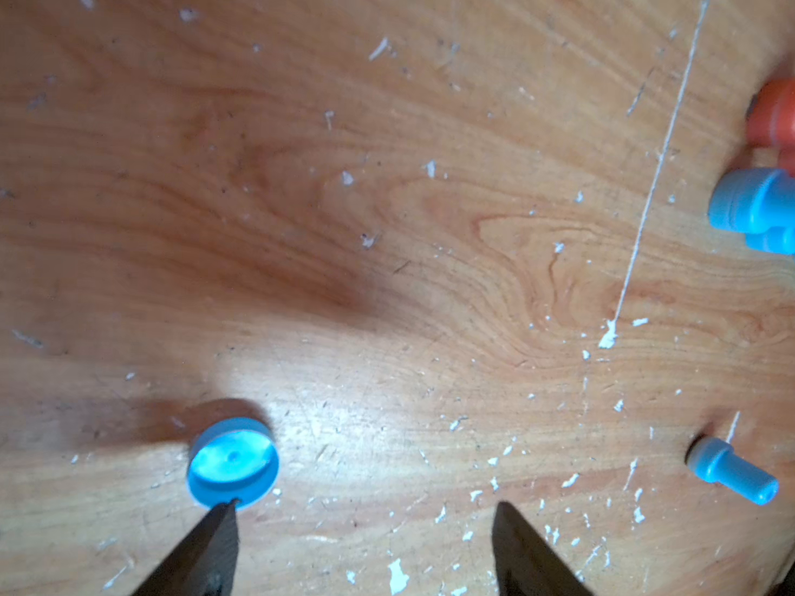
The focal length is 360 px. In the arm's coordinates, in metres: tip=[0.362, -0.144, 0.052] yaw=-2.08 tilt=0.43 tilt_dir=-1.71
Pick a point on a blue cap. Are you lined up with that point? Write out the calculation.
Blue cap: at (234, 463)
Going straight down, the gripper lands at: (321, 440)
Offset right in the image ≈ -0.029 m
Offset up in the image ≈ 0.002 m
Image right, in the arm's axes = (cos(yaw), sin(yaw)) = (cos(-2.08), sin(-2.08)) = (-0.487, -0.873)
Image up, in the arm's axes = (-sin(yaw), cos(yaw)) = (0.873, -0.487)
Move = offset right · image right + offset up · image up = -0.029 · (-0.487, -0.873) + 0.002 · (0.873, -0.487) = (0.016, 0.024) m
New position = tip + move = (0.362, -0.144) + (0.016, 0.024) = (0.378, -0.120) m
Distance to move = √(0.016² + 0.024²) = 0.029 m
Lined up (within 0.02 m)? 0.029 ≥ 0.02, so no
